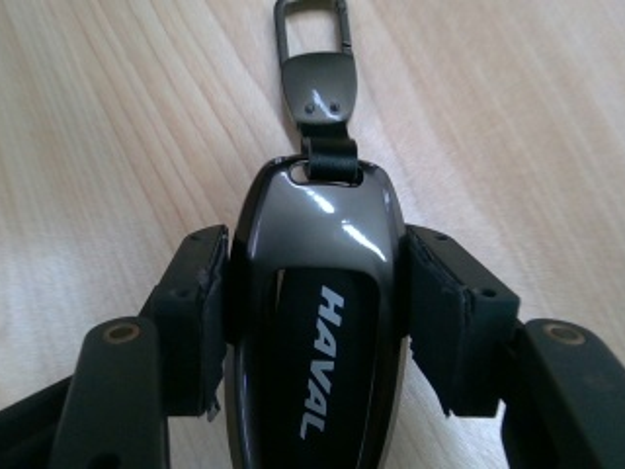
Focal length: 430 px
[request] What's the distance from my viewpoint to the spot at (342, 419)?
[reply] 85 millimetres
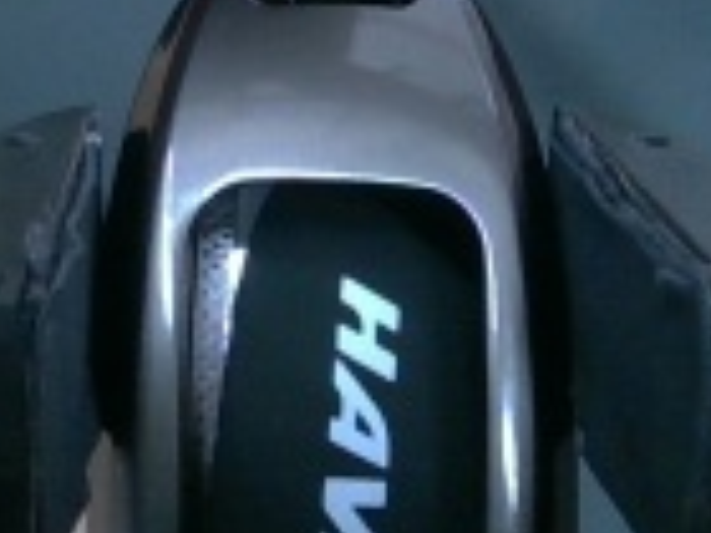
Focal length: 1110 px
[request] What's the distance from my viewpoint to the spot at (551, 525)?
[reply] 89 millimetres
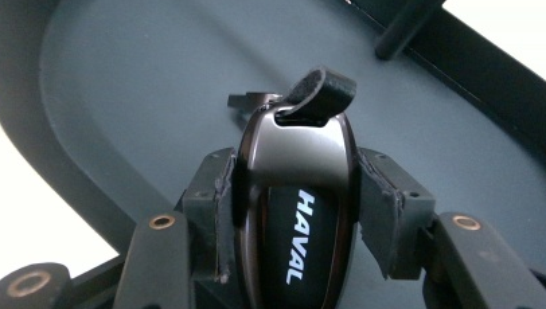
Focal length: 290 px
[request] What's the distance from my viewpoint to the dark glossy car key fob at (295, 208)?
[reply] 85 millimetres
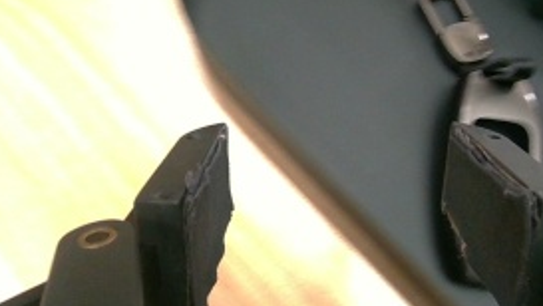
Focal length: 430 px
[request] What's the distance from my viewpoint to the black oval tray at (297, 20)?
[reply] 206 millimetres
